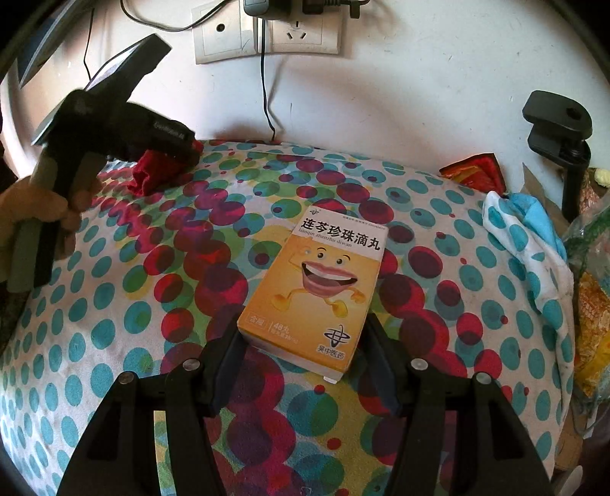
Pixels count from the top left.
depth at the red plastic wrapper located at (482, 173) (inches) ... 7.6
